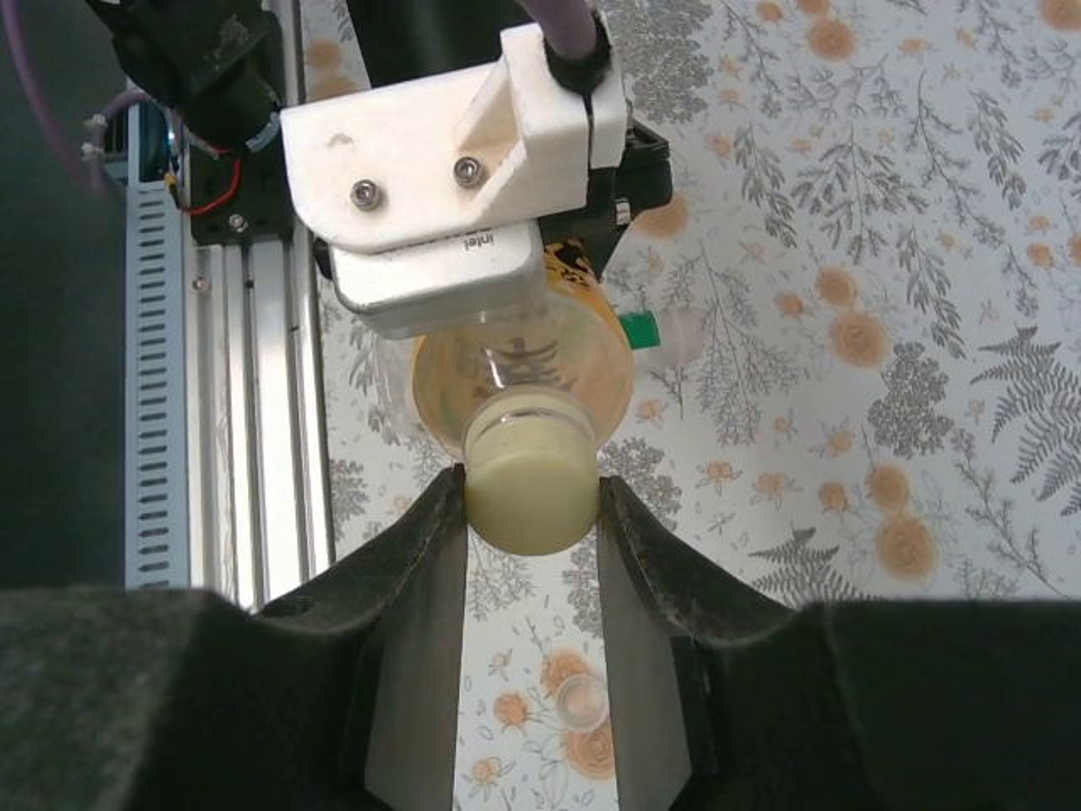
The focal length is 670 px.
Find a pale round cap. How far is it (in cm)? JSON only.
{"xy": [531, 446], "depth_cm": 13.7}
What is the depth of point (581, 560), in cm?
43.1
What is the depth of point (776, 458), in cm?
45.2
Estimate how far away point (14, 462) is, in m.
0.439
